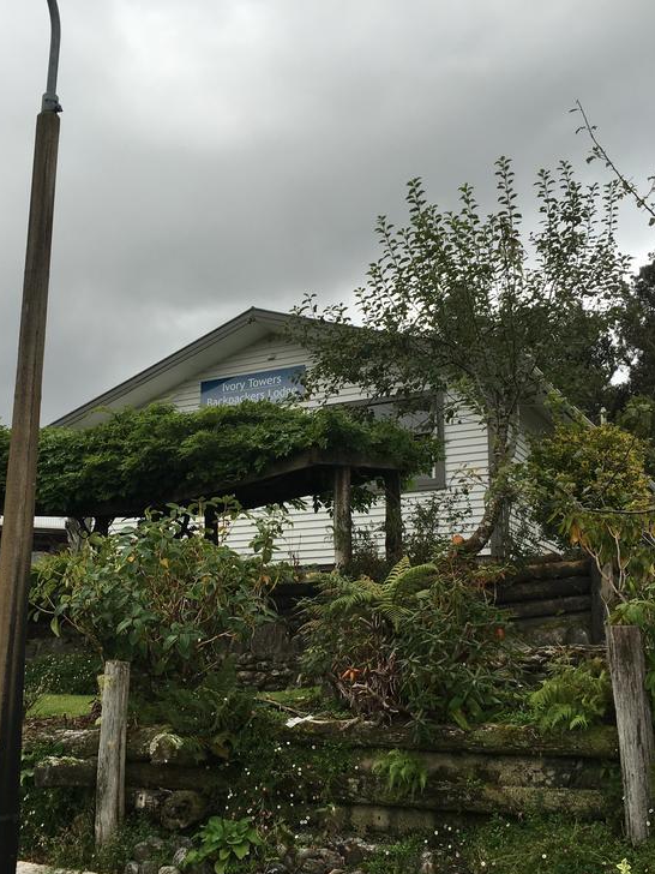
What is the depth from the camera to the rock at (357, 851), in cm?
655.1
